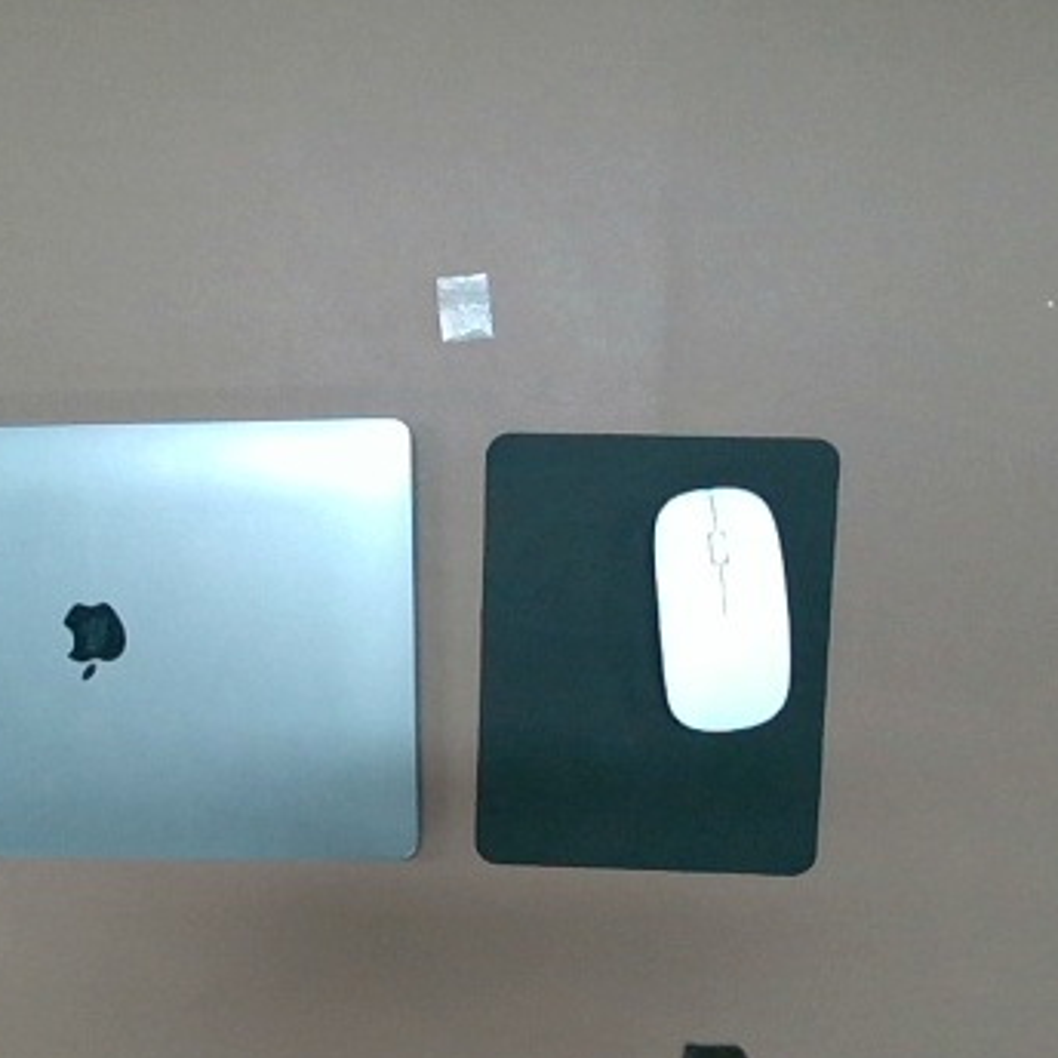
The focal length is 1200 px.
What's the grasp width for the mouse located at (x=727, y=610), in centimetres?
5.9
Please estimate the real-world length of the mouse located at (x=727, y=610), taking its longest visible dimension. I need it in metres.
0.112
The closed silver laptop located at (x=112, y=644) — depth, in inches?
22.7
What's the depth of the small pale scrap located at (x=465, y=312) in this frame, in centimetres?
55.3
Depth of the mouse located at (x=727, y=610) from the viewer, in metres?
0.537
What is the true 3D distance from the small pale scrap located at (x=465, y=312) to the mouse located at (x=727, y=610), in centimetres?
18.2
